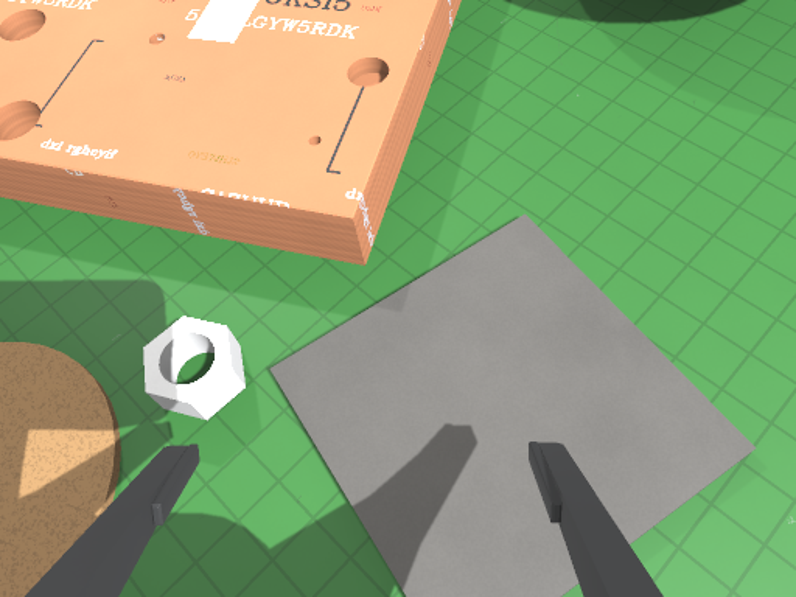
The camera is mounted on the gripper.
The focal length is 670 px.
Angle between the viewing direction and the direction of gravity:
31°
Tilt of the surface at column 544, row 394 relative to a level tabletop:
0°
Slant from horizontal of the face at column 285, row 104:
0°
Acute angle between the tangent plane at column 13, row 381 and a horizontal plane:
0°
